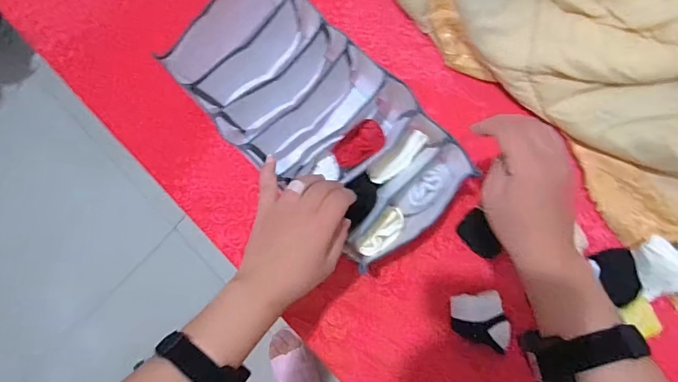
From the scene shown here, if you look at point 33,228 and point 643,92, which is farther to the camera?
point 33,228

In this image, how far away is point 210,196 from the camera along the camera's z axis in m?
0.593

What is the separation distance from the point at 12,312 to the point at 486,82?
1.671 m

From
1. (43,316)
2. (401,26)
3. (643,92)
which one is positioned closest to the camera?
(643,92)

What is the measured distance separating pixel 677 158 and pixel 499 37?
23.8 cm

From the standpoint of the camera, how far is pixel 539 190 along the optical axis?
1.083 ft

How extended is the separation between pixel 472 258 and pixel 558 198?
0.249 m

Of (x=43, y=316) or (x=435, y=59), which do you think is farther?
(x=43, y=316)

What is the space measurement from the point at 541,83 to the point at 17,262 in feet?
5.567

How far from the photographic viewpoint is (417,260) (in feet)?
1.882

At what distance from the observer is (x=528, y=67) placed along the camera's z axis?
0.513 meters

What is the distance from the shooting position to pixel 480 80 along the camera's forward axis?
56.7 centimetres

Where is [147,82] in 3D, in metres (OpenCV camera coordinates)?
(-0.272, -0.155, 0.584)

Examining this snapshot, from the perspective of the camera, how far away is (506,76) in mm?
532

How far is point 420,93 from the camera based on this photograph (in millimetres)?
584

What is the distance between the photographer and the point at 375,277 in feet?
1.891

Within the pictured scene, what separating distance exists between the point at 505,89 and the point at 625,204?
0.676 ft

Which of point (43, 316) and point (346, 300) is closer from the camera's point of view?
point (346, 300)

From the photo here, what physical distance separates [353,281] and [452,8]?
372 mm

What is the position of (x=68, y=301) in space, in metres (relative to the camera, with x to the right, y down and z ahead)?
(-0.976, 0.398, 1.503)

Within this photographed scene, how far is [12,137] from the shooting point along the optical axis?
1.287 metres

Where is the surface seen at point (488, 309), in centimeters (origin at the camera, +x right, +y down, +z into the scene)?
(18.7, 14.8, 54.8)

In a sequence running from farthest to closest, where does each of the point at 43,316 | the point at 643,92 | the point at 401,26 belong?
1. the point at 43,316
2. the point at 401,26
3. the point at 643,92
